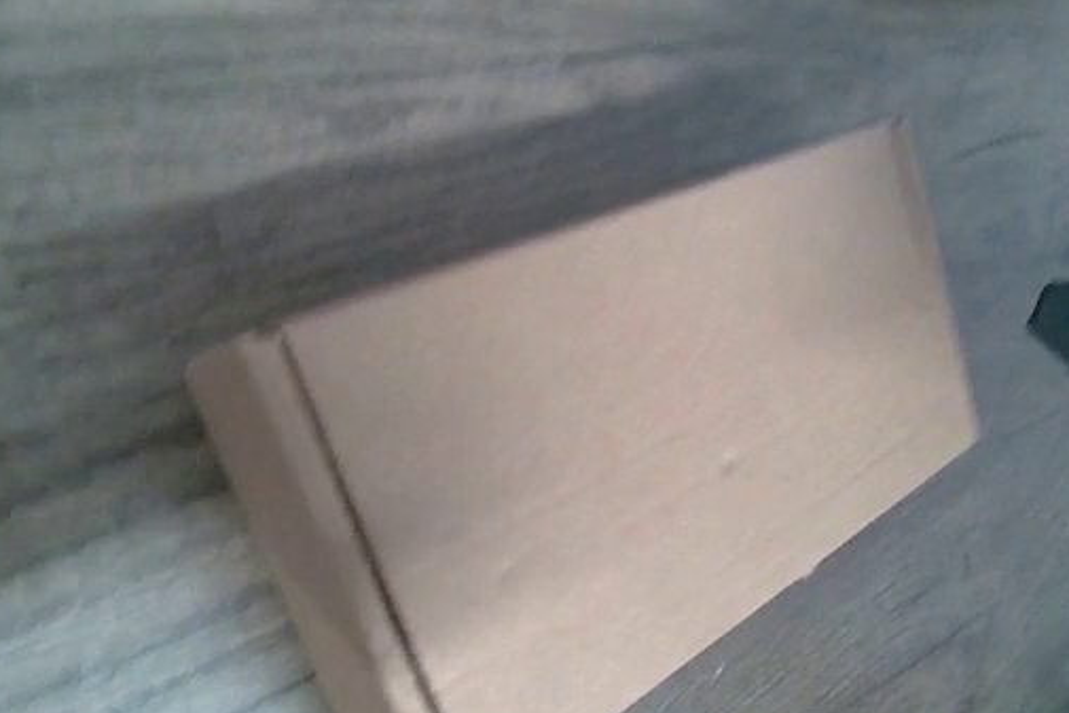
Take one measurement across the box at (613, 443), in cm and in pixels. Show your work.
Real span: about 8.9 cm
Endpoints: (540, 239), (691, 659)
Apparent span = sqrt((691 - 540)^2 + (659 - 239)^2) = 446 px
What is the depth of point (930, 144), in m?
0.309
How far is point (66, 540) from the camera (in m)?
0.157
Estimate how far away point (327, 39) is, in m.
0.185
